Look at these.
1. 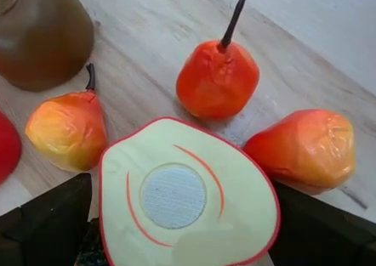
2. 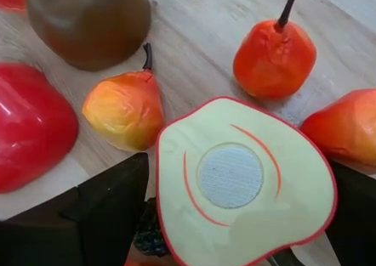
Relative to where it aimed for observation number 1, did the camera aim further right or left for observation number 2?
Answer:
left
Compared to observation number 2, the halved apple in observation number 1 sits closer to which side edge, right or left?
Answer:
left
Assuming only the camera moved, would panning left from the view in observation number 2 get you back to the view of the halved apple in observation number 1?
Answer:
no
